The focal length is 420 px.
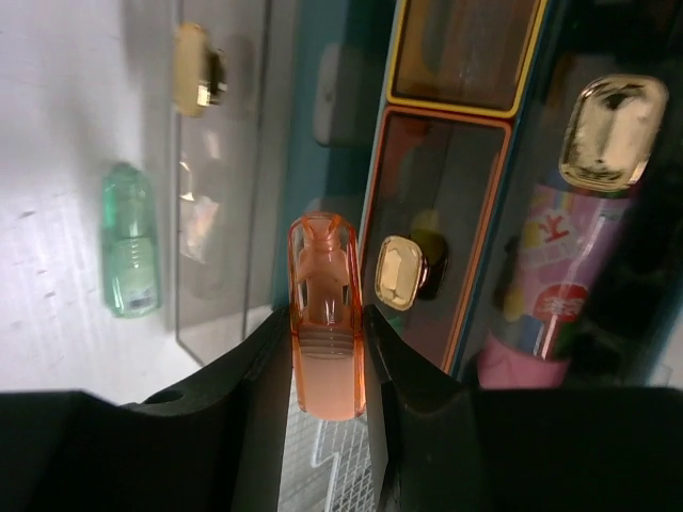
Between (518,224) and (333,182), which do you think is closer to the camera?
(518,224)

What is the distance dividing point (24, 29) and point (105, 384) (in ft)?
0.618

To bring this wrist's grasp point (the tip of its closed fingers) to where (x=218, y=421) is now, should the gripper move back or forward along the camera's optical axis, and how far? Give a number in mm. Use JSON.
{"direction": "back", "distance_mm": 93}

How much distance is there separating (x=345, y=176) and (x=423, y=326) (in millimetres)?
155

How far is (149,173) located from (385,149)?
0.424 feet

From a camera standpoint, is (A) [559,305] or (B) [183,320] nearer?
(A) [559,305]

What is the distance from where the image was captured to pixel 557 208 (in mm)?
175

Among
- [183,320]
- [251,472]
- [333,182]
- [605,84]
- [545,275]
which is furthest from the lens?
[333,182]

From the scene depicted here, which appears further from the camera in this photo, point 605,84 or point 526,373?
point 526,373

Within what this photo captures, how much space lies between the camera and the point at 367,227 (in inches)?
9.71

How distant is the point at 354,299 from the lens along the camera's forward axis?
14.0cm

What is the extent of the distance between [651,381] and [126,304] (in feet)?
0.851

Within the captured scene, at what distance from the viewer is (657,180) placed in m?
0.154

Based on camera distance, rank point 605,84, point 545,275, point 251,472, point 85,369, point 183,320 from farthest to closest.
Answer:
1. point 183,320
2. point 85,369
3. point 545,275
4. point 605,84
5. point 251,472

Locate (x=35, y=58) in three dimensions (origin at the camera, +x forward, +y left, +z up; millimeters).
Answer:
(177, 131, 86)

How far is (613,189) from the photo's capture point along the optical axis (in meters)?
0.150

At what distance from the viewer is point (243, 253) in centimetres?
29.5

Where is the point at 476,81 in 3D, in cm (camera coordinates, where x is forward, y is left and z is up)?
(18.8, -5.9, 8.0)

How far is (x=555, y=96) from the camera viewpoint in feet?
0.548

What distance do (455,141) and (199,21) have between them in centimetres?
14.8

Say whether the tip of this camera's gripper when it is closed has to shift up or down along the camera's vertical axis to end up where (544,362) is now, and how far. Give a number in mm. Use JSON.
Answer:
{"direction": "down", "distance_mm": 29}

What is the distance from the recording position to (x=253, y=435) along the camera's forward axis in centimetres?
7.6

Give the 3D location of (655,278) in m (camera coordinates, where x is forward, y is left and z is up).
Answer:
(0.158, -0.119, -0.008)

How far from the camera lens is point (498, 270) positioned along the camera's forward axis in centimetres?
19.9

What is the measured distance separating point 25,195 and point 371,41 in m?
0.243

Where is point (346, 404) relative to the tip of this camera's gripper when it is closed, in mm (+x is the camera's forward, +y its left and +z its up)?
(5, -6, -34)

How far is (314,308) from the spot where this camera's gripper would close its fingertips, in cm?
1.2
